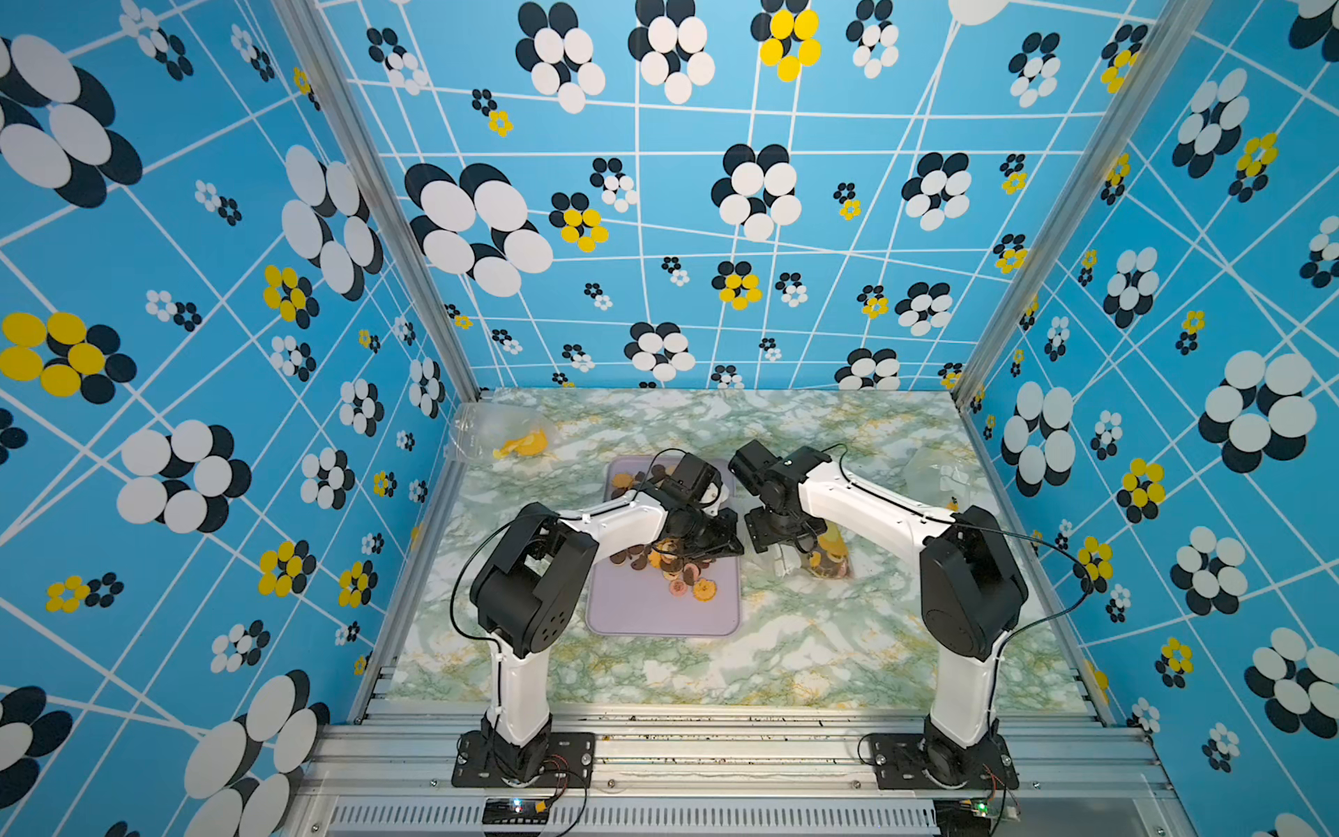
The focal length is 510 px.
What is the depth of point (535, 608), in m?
0.505
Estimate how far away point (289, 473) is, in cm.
71.8
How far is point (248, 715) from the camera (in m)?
0.650
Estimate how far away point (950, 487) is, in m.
0.971
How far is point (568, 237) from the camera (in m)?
0.964
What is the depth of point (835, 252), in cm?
99.5
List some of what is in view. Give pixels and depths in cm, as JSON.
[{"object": "aluminium front rail frame", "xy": [676, 771], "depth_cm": 74.9}]
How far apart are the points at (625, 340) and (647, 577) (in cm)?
53.3
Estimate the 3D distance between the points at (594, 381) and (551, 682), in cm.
68.1
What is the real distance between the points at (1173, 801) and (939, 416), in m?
0.738
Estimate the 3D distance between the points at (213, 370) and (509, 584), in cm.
43.8
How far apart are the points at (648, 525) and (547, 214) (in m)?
0.621
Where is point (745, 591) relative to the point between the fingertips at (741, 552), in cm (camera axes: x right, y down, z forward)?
0.8, 7.1, 0.3
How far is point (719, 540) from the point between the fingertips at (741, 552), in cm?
10.5
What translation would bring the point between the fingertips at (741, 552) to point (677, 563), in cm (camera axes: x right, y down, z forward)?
-11.5, 2.4, 1.8
